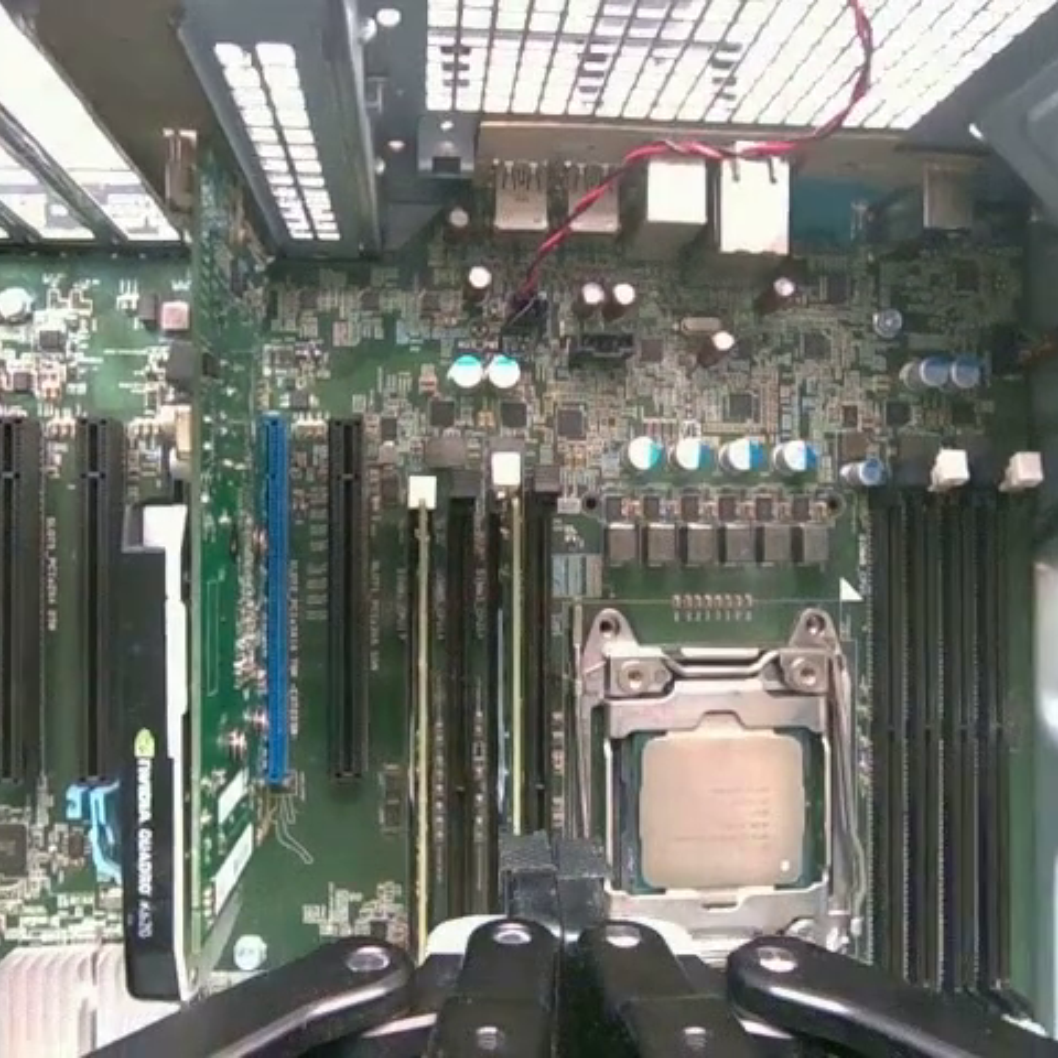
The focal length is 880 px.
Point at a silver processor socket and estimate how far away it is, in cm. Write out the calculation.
Position in the image: (724, 803)
Opposite edges: (571, 792), (850, 768)
Size in the image = sqrt((850 - 571)^2 + (792 - 768)^2) = 280 px
Physical size ≈ 7.5 cm
Depth = focal length * physical size / size in the image = 880 * 7.5 / 280 = 23.6 cm
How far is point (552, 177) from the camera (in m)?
0.214
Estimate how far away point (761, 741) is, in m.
0.226
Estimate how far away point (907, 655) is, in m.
0.236
